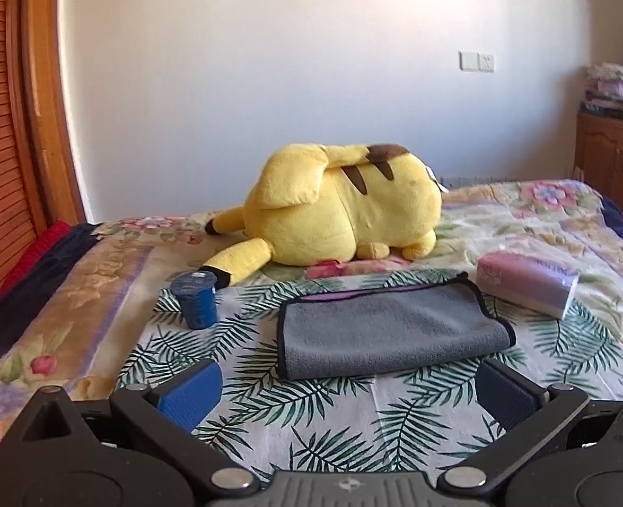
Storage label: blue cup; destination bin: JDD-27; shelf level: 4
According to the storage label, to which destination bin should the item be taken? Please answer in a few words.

Bin JDD-27.

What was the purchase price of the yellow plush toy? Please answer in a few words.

The photo cannot show that.

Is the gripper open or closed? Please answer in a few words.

The gripper is open.

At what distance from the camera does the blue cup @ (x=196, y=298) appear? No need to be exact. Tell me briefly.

It's 0.53m away.

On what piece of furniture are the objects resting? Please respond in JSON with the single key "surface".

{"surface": "bed"}

